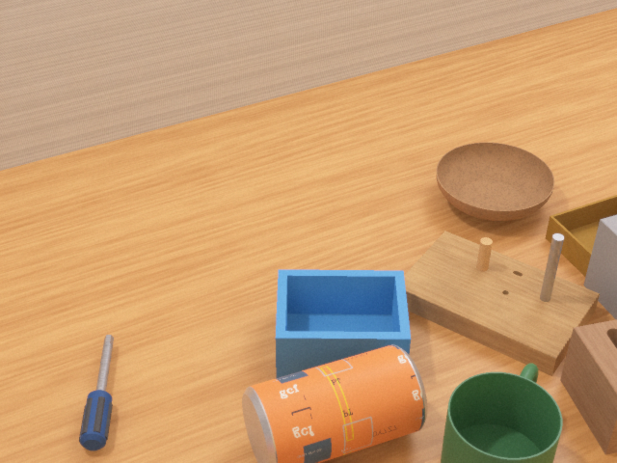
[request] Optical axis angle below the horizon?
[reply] Roughly 39 degrees.
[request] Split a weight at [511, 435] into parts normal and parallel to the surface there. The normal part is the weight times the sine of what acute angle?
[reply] Roughly 89 degrees.
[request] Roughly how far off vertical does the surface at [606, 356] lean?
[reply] Roughly 90 degrees.
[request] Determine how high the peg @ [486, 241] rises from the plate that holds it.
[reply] Roughly 3.0 centimetres.
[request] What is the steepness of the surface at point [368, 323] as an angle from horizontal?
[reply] Roughly 0 degrees.
